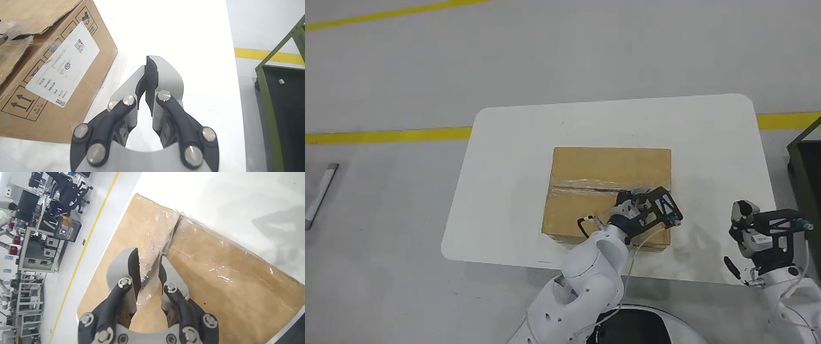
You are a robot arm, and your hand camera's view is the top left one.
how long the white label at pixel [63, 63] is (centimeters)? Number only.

12.7

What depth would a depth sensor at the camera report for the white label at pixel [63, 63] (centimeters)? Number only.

20.1

